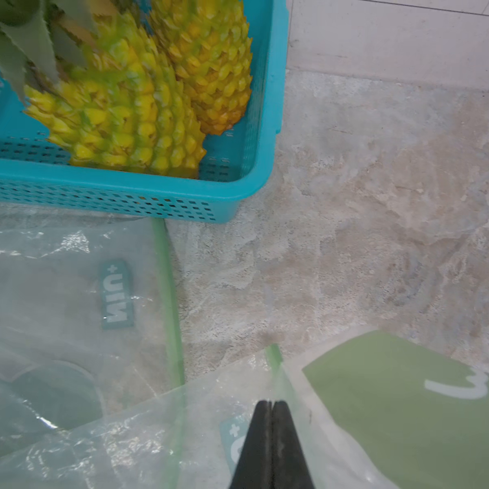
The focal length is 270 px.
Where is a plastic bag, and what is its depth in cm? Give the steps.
Location: (37, 335)
Edge pixels: (25, 230), (40, 439)
Apparent span = √((40 − 25)² + (439 − 230)²) = 210 px
Real span ≈ 17.4 cm
Depth = focal length × real span / apparent span = 270 × 17.4 / 210 = 22.4 cm
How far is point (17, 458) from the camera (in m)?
0.203
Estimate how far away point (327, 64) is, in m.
0.383
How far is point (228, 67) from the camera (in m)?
0.247
